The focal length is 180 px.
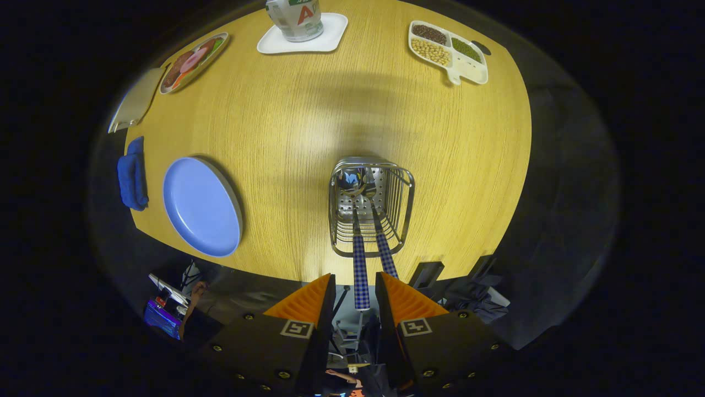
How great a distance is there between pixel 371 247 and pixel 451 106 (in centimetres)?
29.8

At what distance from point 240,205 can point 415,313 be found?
291 millimetres

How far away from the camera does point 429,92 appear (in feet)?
0.657

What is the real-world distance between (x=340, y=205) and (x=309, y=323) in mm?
201

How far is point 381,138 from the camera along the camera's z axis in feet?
0.748

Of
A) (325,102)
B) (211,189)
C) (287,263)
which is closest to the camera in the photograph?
(325,102)

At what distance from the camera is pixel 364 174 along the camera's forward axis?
233 mm

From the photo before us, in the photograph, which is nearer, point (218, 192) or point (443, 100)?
point (443, 100)

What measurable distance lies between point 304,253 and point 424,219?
0.710 feet

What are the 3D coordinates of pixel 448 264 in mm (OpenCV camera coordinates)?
(203, 150, 343)

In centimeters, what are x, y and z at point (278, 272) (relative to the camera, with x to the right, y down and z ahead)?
(-15.6, 15.2, 31.4)

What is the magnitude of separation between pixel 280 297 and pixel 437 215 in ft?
1.454

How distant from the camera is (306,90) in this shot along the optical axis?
19.2cm

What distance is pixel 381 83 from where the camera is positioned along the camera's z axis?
0.194 m

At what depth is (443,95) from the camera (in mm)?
201

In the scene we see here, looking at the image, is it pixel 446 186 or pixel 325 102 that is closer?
pixel 325 102

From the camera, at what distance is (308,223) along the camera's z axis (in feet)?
0.897

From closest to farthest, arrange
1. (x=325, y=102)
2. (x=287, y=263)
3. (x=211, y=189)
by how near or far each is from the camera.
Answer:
1. (x=325, y=102)
2. (x=211, y=189)
3. (x=287, y=263)

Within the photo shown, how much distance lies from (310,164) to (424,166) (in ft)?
0.535

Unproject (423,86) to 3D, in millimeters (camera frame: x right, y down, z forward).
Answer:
(98, -201, 195)

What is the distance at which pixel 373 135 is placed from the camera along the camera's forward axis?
0.742 feet

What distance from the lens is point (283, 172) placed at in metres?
0.238

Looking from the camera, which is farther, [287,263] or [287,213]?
[287,263]
